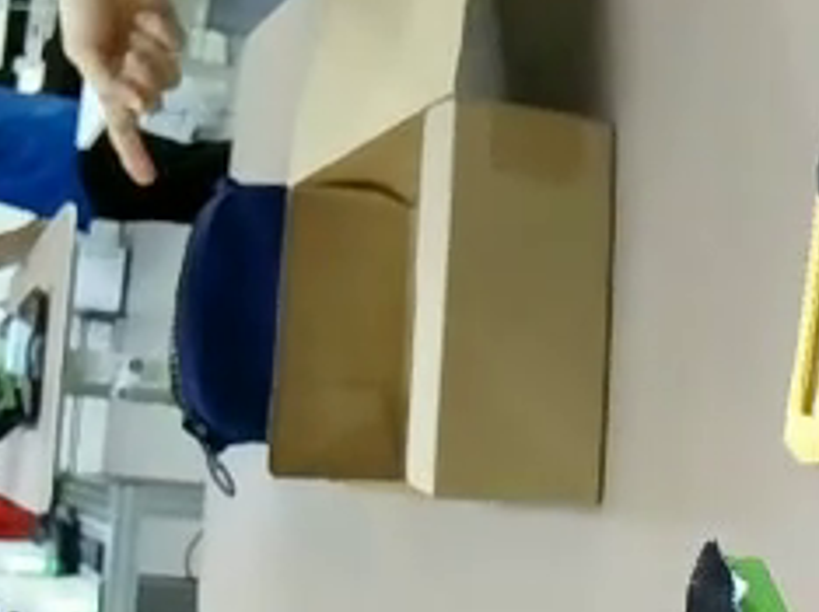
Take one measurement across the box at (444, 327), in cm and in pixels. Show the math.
True size ≈ 17.4 cm
Edge pixels: (433, 494), (459, 103)
Apparent size = √((459 − 433)² + (494 − 103)²) = 392 px
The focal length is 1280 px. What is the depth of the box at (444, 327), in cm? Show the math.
Depth = focal length × true size / apparent size = 1280 × 17.4 / 392 = 56.8 cm
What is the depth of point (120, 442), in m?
2.930
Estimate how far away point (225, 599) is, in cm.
112.4
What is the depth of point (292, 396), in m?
0.762
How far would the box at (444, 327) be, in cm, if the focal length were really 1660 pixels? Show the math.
Depth = focal length × true size / apparent size = 1660 × 17.4 / 392 = 73.7 cm
